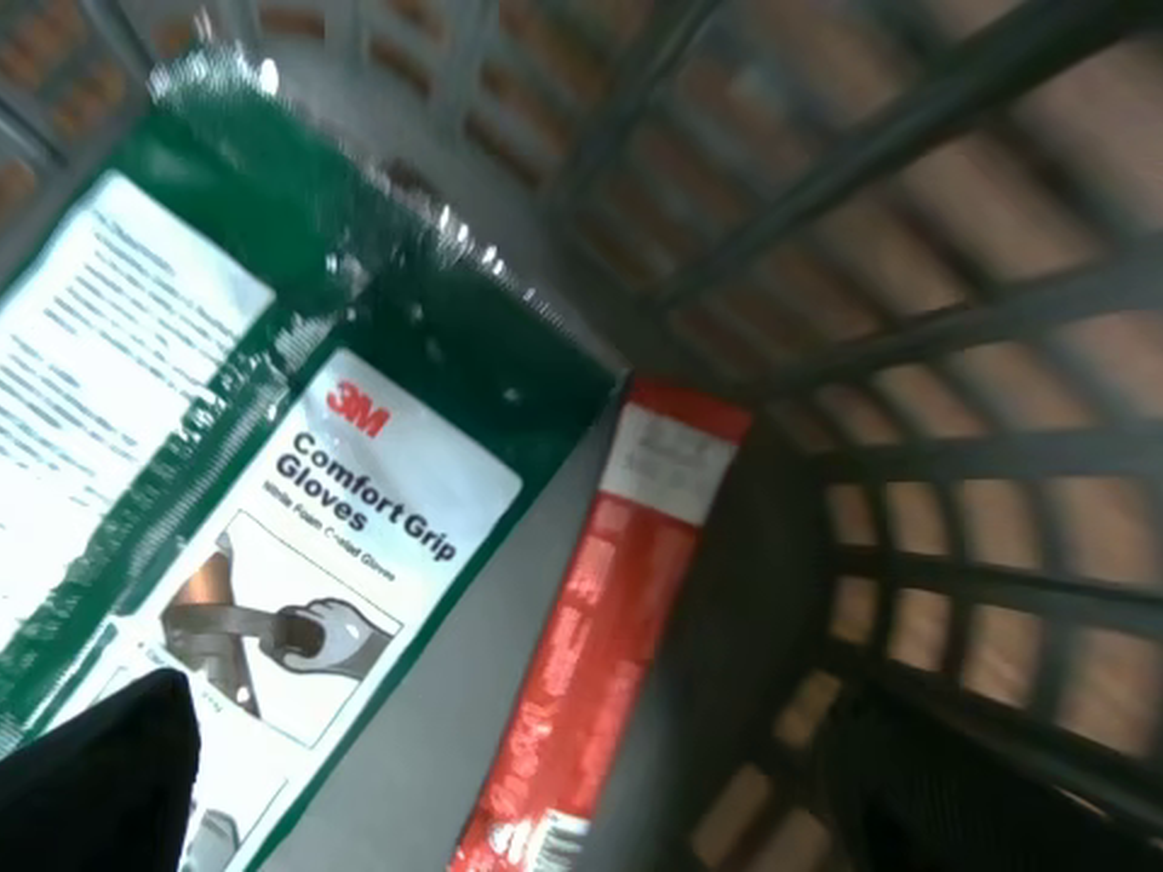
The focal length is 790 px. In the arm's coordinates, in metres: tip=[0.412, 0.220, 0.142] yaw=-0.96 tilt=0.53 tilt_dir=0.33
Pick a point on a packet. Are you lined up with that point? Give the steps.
Packet: at (679, 427)
Where the gripper would land: (432, 585)
Offset right in the picture ≈ 0.068 m
Offset up in the picture ≈ 0.043 m
Picture right, in the arm's axes = (cos(yaw), sin(yaw)) = (cos(-0.96), sin(-0.96)) = (0.574, -0.819)
Picture up, in the arm's axes = (-sin(yaw), cos(yaw)) = (0.819, 0.574)
Move = offset right × picture right + offset up × picture up = 0.068 × (0.574, -0.819) + 0.043 × (0.819, 0.574) = (0.074, -0.031) m
Target = tip + move = (0.412, 0.220) + (0.074, -0.031) = (0.486, 0.189) m
Length of the move = √(0.074² + (-0.031)²) = 0.080 m
Lined up (within 0.02 m)? 0.080 ≥ 0.02, so no
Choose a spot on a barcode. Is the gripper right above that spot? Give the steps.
Barcode: at (560, 832)
Where the gripper would land: (432, 585)
Offset right in the picture ≈ 0.035 m
Offset up in the picture ≈ -0.066 m
Picture right, in the arm's axes = (cos(yaw), sin(yaw)) = (cos(-0.96), sin(-0.96)) = (0.574, -0.819)
Picture up, in the arm's axes = (-sin(yaw), cos(yaw)) = (0.819, 0.574)
Move = offset right × picture right + offset up × picture up = 0.035 × (0.574, -0.819) + (-0.066) × (0.819, 0.574) = (-0.034, -0.067) m
Target = tip + move = (0.412, 0.220) + (-0.034, -0.067) = (0.378, 0.153) m
Length of the move = √((-0.034)² + (-0.067)²) = 0.075 m
Lined up (within 0.02 m)? 0.075 ≥ 0.02, so no
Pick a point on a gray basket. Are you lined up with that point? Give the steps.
Gray basket: at (895, 214)
Where the gripper would land: (432, 585)
Offset right in the picture ≈ 0.069 m
Offset up in the picture ≈ 0.072 m
Picture right, in the arm's axes = (cos(yaw), sin(yaw)) = (cos(-0.96), sin(-0.96)) = (0.574, -0.819)
Picture up, in the arm's axes = (-sin(yaw), cos(yaw)) = (0.819, 0.574)
Move = offset right × picture right + offset up × picture up = 0.069 × (0.574, -0.819) + 0.072 × (0.819, 0.574) = (0.099, -0.015) m
Target = tip + move = (0.412, 0.220) + (0.099, -0.015) = (0.511, 0.205) m
Length of the move = √(0.099² + (-0.015)²) = 0.100 m
Lined up (within 0.02 m)? 0.100 ≥ 0.02, so no
